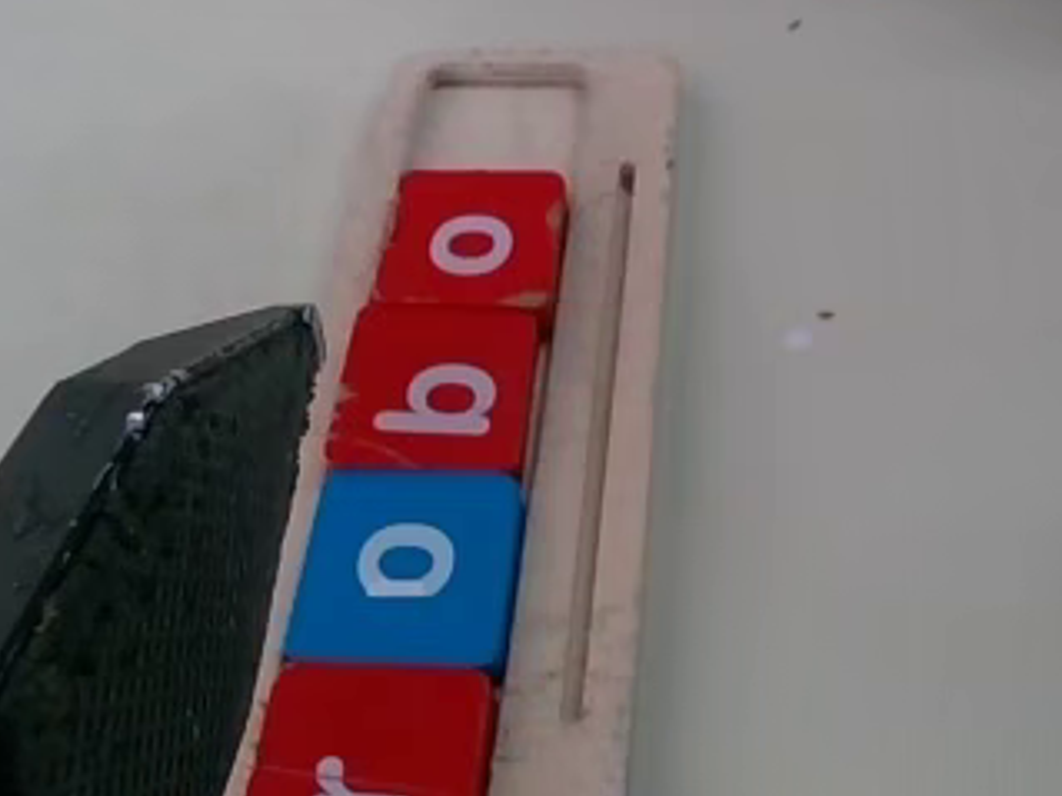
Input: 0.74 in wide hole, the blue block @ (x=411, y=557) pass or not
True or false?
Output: false
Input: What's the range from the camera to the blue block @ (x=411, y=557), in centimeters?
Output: 19.2 cm
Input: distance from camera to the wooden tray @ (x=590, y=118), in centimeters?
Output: 25.4 cm
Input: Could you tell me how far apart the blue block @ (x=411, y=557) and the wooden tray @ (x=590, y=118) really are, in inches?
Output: 3.8 in
